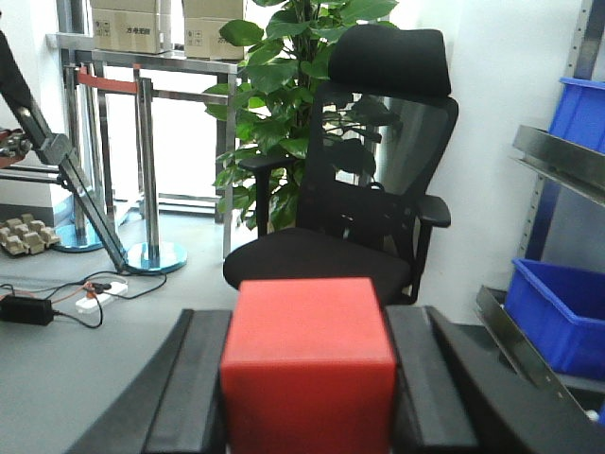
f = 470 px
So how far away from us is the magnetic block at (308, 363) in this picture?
0.08 m
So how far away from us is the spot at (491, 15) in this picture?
1.42 m
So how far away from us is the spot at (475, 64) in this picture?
1.48 m
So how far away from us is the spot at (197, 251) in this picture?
2.51 m
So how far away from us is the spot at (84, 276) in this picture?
2.16 m
